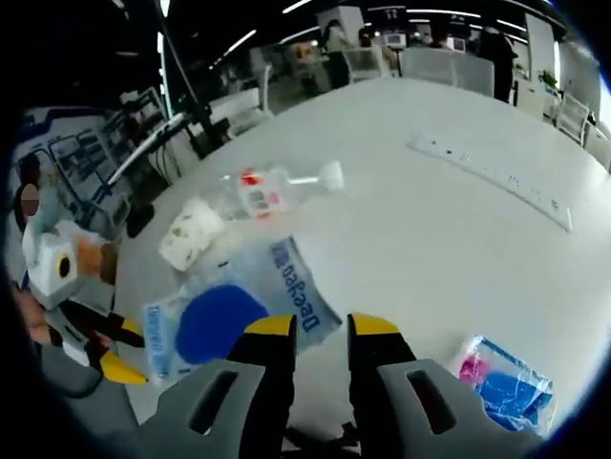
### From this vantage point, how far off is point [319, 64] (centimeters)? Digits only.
296.4

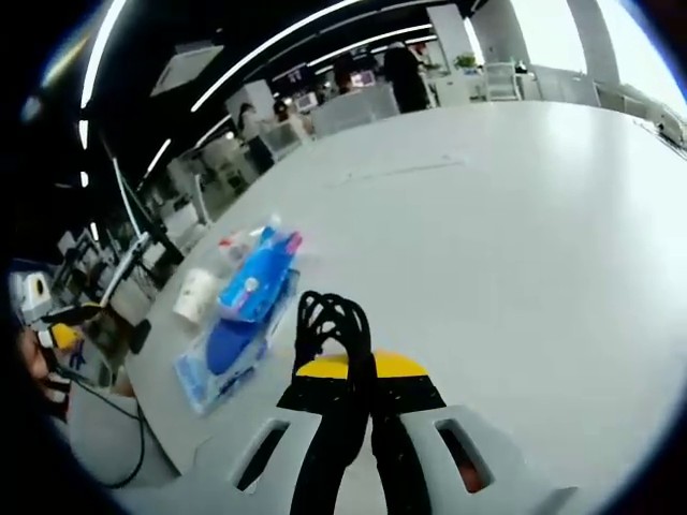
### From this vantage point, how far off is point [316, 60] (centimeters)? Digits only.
264.0

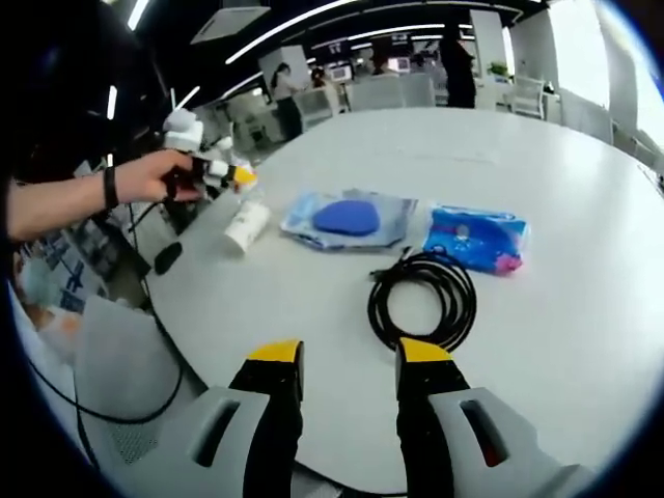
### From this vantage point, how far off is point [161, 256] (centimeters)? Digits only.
40.7

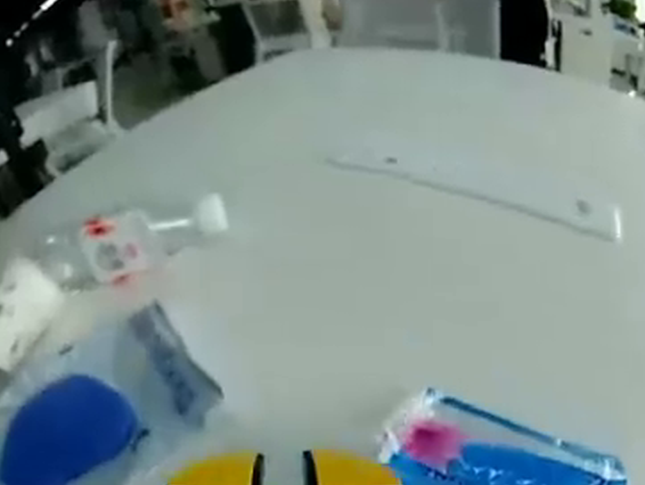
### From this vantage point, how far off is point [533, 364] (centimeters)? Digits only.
18.3

